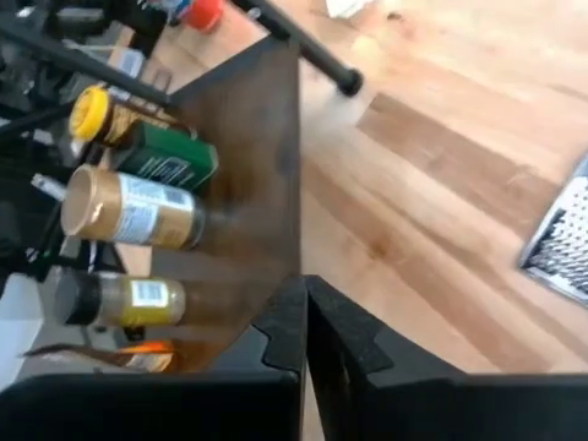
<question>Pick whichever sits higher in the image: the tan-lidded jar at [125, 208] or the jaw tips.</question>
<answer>The tan-lidded jar at [125, 208].</answer>
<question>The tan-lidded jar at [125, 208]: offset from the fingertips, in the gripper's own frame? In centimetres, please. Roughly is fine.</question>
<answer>Left by 12 cm, down by 4 cm and forward by 20 cm.</answer>
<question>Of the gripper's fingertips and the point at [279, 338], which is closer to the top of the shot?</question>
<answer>The gripper's fingertips.</answer>
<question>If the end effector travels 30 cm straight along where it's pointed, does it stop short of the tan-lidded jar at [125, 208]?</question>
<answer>Nope.</answer>
